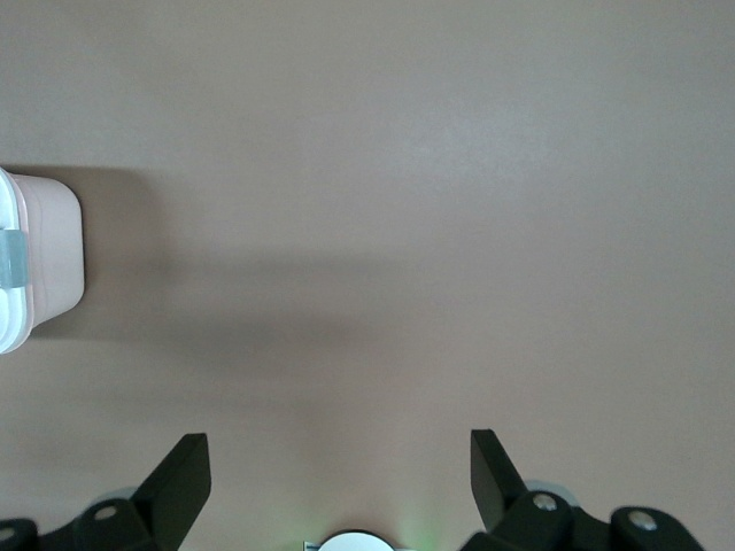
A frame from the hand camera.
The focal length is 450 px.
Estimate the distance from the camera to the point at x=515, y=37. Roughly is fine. The camera is 57 cm from the point at x=515, y=37.
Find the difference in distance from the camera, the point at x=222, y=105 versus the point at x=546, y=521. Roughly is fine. The gap is 51 cm.
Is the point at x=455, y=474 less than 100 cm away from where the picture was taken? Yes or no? yes
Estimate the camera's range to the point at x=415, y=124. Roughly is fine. The depth is 60 cm.
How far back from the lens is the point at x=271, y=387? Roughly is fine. It's roughly 68 cm from the lens.
